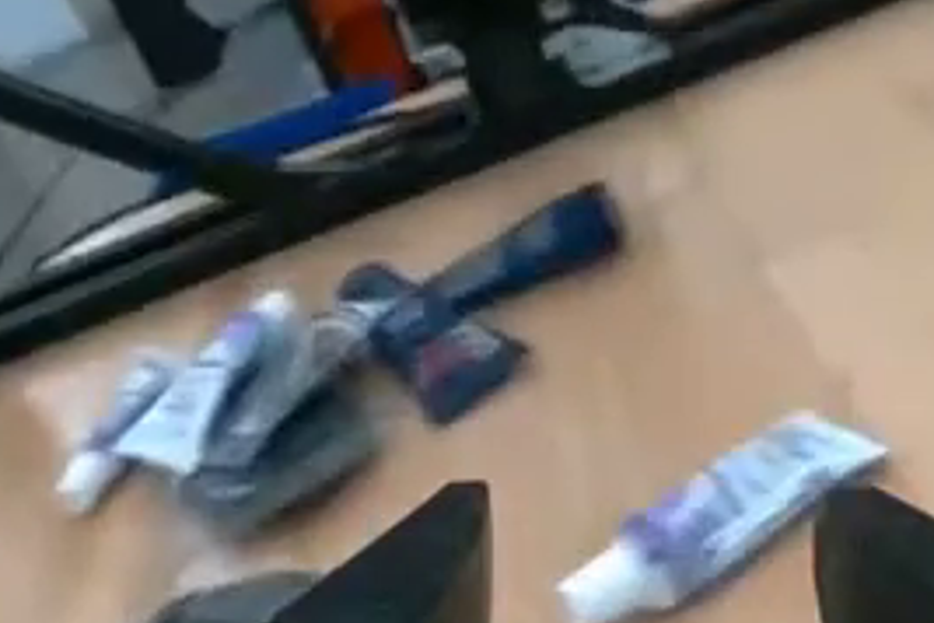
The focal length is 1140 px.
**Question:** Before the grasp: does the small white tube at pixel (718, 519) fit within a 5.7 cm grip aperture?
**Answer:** Yep

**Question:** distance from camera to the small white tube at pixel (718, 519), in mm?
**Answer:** 307

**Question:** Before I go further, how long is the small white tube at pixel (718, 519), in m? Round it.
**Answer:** 0.10

